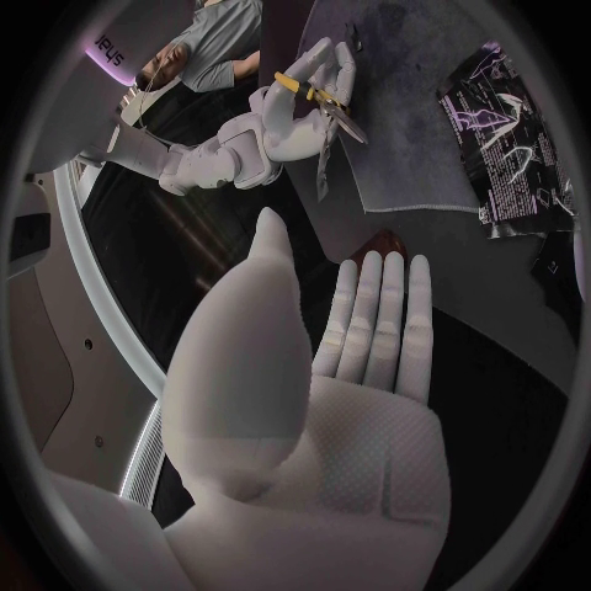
Report the point-to-point distance between pixel (176, 309) and pixel (208, 276).
a: 393 mm
b: 238 mm
c: 145 mm
d: 647 mm
a

Which one's nearer, pixel (208, 276) or pixel (362, 253)?
a: pixel (362, 253)
b: pixel (208, 276)
a

Range to pixel (159, 239)?
a: 1078 mm
b: 1631 mm
a

